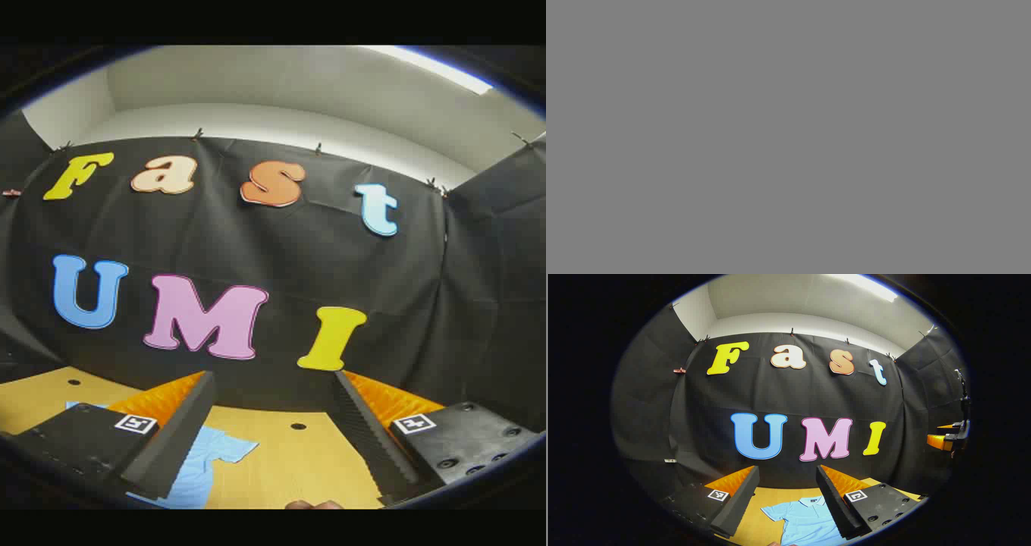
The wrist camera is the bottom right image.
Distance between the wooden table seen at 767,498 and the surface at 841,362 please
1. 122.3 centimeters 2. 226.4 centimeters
1.
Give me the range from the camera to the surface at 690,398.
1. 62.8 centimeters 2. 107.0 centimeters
1.
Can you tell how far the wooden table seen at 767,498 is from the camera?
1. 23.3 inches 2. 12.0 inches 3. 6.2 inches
1.
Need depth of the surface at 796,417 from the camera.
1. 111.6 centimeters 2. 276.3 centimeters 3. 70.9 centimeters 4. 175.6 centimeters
3.
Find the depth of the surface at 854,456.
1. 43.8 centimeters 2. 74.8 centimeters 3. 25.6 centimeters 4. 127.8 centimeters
2.
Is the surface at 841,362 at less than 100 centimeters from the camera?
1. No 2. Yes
2.
